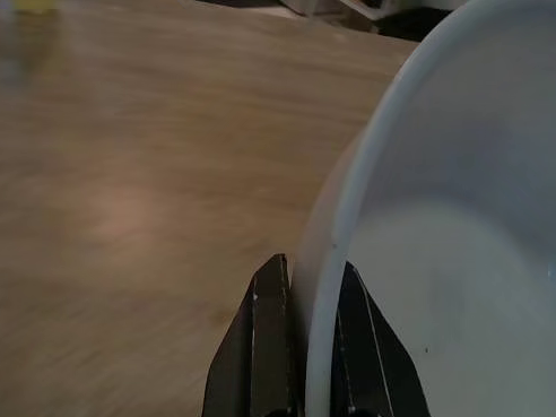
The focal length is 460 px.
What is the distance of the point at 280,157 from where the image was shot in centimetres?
33.7

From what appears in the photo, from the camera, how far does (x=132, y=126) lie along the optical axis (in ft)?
1.096

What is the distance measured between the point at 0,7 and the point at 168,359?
40.3 cm

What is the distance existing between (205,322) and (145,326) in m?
0.029

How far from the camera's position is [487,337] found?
13.4 centimetres

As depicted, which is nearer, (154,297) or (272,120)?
(154,297)

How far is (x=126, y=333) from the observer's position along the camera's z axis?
21.1cm

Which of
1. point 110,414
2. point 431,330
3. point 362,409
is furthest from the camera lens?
point 110,414

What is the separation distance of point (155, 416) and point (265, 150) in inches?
7.94

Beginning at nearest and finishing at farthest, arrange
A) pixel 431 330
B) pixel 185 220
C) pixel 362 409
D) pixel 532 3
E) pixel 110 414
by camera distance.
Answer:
1. pixel 362 409
2. pixel 532 3
3. pixel 431 330
4. pixel 110 414
5. pixel 185 220

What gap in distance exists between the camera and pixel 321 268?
71 mm

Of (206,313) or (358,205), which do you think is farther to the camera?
(206,313)

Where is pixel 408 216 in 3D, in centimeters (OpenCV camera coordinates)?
(3.6, 0.2, 12.9)

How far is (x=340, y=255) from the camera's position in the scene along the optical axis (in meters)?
0.070

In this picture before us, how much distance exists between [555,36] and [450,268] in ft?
0.209

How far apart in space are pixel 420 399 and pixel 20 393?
0.179 metres

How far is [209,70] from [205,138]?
0.106m

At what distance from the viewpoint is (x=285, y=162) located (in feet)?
1.096

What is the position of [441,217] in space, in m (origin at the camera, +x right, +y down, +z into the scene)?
(0.047, 0.003, 0.136)

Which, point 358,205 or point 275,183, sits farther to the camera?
point 275,183

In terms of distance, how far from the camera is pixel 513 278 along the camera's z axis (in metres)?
0.144

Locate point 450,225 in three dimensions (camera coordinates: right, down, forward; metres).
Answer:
(0.051, 0.005, 0.137)

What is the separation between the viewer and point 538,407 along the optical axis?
13.8cm
